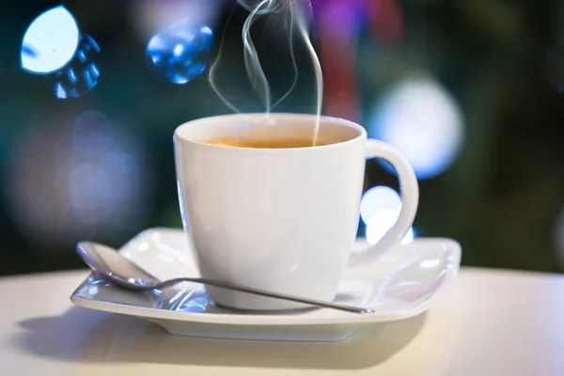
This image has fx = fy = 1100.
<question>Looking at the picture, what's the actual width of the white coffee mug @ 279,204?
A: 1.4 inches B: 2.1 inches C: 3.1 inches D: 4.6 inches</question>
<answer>C</answer>
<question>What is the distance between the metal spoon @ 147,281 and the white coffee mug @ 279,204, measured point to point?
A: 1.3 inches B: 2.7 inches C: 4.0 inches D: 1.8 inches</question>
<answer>B</answer>
